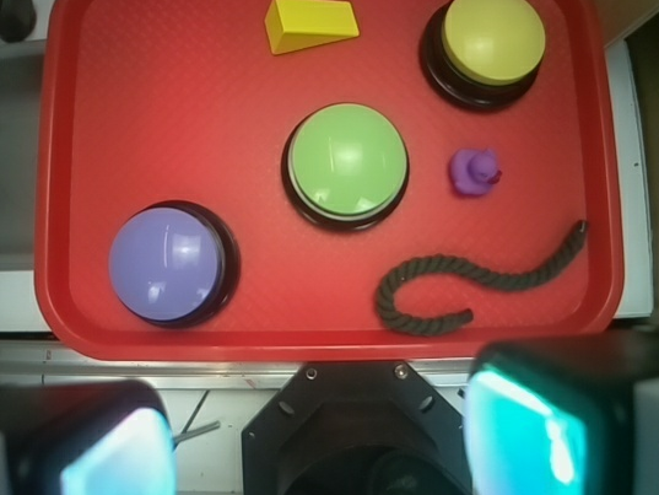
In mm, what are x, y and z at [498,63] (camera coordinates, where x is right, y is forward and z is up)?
(114, 270, 124)

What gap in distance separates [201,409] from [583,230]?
30.0 centimetres

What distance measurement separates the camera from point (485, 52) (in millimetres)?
269

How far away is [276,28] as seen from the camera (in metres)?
0.284

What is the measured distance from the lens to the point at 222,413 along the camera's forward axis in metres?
0.276

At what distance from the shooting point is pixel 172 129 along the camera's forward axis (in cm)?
28.5

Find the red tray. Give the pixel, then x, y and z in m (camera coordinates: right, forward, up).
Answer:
(74,143), at (-0.184, 0.282, 0.076)

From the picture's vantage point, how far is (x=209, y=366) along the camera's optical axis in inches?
10.84

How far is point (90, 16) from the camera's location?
29.0 cm

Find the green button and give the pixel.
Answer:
(345, 161)

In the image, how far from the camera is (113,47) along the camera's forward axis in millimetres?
289

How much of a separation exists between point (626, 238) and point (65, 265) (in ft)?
1.363

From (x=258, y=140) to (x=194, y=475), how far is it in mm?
241

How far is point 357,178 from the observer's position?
0.254 meters

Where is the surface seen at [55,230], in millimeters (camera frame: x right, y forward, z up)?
(-188, 267, 12)

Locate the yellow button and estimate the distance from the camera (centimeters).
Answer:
[492, 36], 26.9 centimeters

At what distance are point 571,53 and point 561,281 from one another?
0.177 metres

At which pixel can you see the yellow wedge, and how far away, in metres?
(308, 23), 0.283 metres
